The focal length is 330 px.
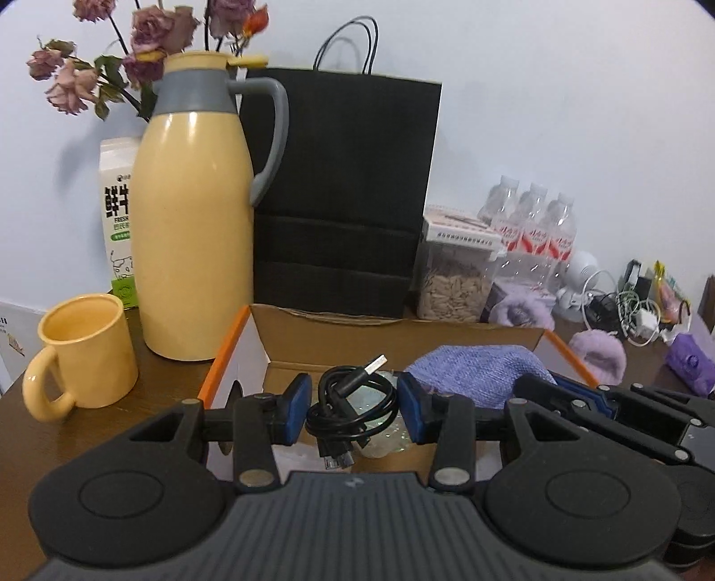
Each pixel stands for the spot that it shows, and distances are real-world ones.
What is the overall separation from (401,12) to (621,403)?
1.891ft

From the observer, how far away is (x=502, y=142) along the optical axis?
0.48 metres

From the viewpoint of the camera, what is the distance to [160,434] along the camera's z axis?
3.07 inches

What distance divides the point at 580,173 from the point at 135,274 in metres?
0.73

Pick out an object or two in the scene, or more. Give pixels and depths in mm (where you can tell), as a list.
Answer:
- coiled cable (352, 404)
- box (393, 330): 327 mm

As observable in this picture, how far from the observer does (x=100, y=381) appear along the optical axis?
0.23 m

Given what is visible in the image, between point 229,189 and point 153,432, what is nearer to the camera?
point 153,432

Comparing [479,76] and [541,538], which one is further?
[479,76]

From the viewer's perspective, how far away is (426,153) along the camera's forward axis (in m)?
0.38

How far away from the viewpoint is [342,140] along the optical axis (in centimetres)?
38.6

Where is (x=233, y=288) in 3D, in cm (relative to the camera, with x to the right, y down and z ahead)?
(-12.5, -1.0, 32.8)

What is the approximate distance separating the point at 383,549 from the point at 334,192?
41.2 cm

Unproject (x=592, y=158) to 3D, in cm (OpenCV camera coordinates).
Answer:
(46.1, -27.2, 48.6)

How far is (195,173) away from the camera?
257mm

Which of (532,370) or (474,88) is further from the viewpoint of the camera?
(474,88)

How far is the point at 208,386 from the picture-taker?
0.648 feet

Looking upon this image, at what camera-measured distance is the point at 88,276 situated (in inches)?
21.64

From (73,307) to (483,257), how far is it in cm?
49.2
